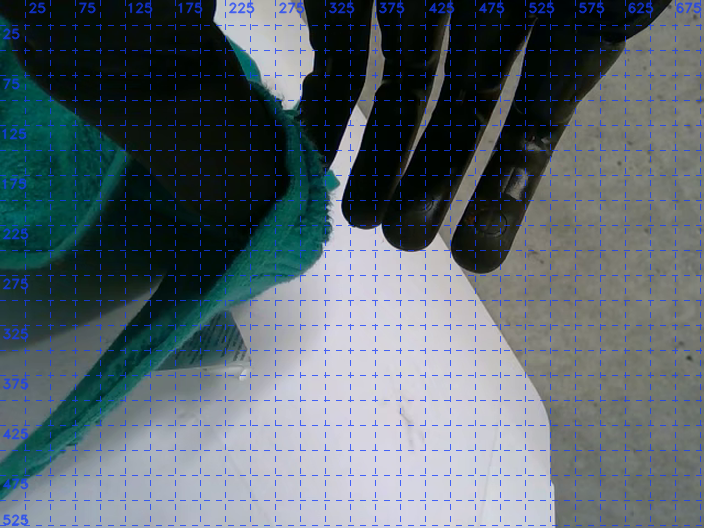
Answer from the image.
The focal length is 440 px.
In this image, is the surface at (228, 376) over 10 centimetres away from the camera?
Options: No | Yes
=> Yes
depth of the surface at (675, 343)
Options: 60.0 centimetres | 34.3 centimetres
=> 60.0 centimetres
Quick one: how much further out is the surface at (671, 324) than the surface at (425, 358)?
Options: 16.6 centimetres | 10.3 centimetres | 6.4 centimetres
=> 16.6 centimetres
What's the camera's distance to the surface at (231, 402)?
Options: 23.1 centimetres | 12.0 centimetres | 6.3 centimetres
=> 23.1 centimetres
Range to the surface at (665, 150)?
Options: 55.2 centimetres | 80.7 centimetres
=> 55.2 centimetres
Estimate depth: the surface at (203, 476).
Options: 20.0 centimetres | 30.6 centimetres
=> 20.0 centimetres
